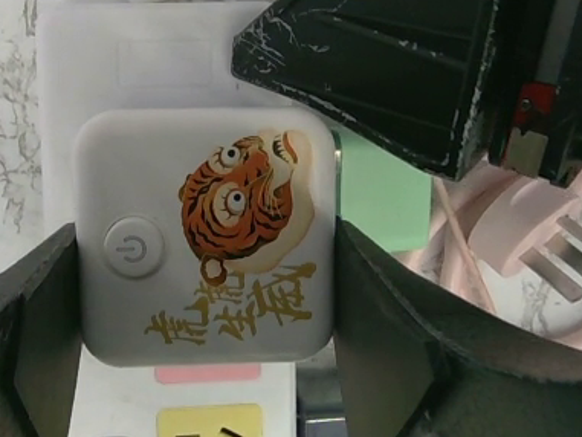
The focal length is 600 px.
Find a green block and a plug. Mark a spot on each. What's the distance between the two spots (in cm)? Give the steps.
Green block: pixel (385, 194), depth ≈ 19.7 cm
Plug: pixel (529, 225), depth ≈ 20.0 cm
Difference across the image ≈ 5.0 cm
Depth difference = 20.0 - 19.7 = 0.3 cm
Straight-line distance = √(difference across the image² + depth difference²) = √(5.0² + 0.3²) = 5.0 cm
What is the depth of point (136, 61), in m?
0.180
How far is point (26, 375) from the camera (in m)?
0.098
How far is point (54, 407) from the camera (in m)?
0.115
